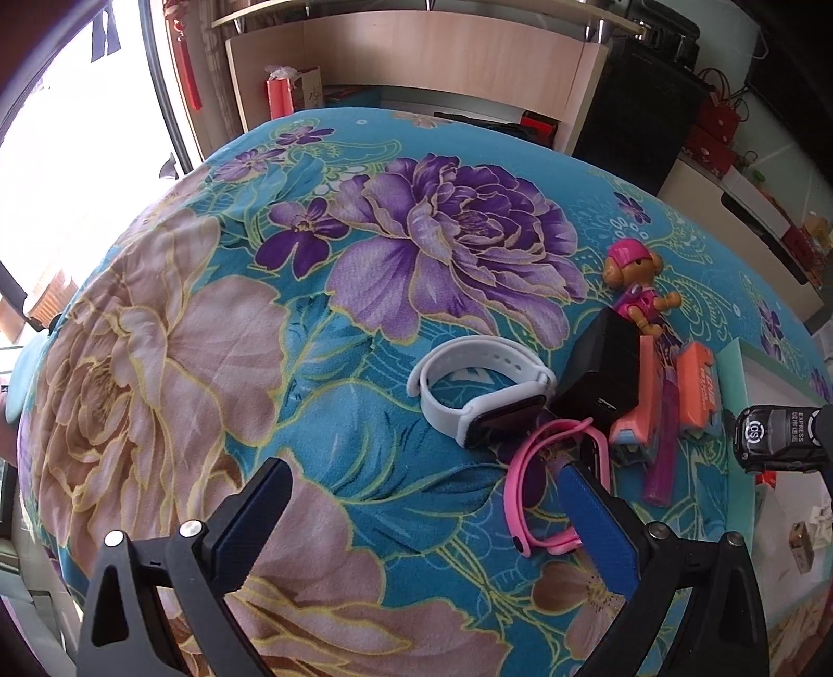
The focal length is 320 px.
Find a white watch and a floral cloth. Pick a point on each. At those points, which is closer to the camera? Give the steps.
White watch: pixel (487, 417), depth ~ 11.9 cm
Floral cloth: pixel (264, 311), depth ~ 16.8 cm
Compare the depths: 11.9 < 16.8
Answer: white watch
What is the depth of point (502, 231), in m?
0.214
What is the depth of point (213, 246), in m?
0.182
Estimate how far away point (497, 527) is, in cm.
12.5
